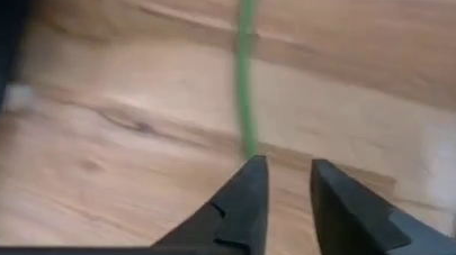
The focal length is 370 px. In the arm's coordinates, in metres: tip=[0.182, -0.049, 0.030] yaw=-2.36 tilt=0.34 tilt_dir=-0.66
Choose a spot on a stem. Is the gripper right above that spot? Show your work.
Stem: at (249, 33)
Going straight down, the gripper lands at: (290, 158)
Error right in the image ~ -0.017 m
Error up in the image ~ 0.052 m
Image right, in the arm's axes = (cos(yaw), sin(yaw)) = (cos(-2.36), sin(-2.36)) = (-0.710, -0.704)
Image up, in the arm's axes = (-sin(yaw), cos(yaw)) = (0.704, -0.710)
Move = error right * image right + error up * image up = -0.017 * (-0.710, -0.704) + 0.052 * (0.704, -0.710) = (0.049, -0.025) m
New position = tip + move = (0.182, -0.049) + (0.049, -0.025) = (0.231, -0.074) m
Distance to move = sqrt(0.049**2 + (-0.025)**2) = 0.055 m
Lined up (within 0.02 m)? 0.055 >= 0.02, so no
